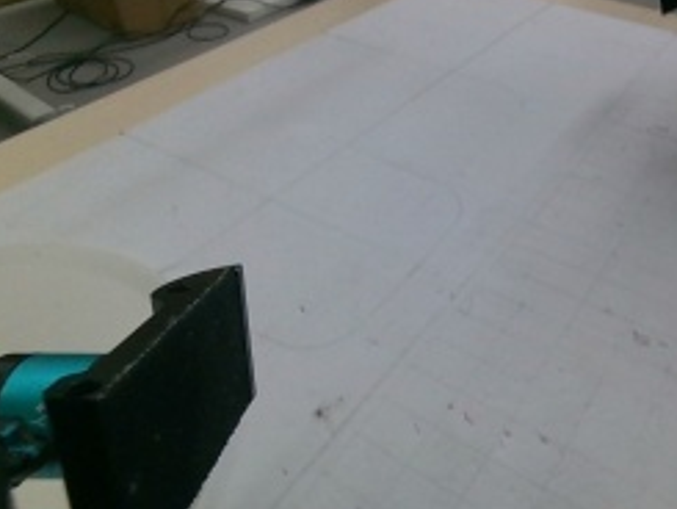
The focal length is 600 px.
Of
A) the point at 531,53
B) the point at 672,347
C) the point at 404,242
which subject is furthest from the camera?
the point at 531,53

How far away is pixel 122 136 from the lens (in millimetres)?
413

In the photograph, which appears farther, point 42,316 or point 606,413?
point 42,316

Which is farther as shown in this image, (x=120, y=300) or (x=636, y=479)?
(x=120, y=300)

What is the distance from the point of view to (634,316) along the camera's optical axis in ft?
0.867

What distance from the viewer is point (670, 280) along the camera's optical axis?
28.1 centimetres

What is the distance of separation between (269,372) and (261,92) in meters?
0.261

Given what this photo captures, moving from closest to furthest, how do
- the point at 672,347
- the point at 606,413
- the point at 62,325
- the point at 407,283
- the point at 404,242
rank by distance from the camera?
the point at 606,413
the point at 672,347
the point at 62,325
the point at 407,283
the point at 404,242

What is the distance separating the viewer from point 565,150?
0.376 meters

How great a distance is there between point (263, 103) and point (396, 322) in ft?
0.762

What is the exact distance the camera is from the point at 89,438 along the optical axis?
0.066 metres

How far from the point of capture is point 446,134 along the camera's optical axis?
399mm

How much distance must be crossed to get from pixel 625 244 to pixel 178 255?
0.234 m

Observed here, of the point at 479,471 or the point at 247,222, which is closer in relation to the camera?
the point at 479,471

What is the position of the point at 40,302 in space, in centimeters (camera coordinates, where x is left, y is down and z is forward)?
(12.6, 2.1, 28.0)

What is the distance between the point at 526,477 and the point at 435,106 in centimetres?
28.8

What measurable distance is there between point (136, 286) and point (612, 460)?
8.49 inches

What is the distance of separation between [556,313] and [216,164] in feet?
0.736

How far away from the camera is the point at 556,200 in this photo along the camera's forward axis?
337 mm

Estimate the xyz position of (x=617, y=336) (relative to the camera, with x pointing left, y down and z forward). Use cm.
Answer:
(-12.7, 3.7, 25.6)

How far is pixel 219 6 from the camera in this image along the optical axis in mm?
2339

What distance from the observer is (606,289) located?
0.279m

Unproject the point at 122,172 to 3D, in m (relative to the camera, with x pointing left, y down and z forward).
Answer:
(0.125, -0.048, 0.380)
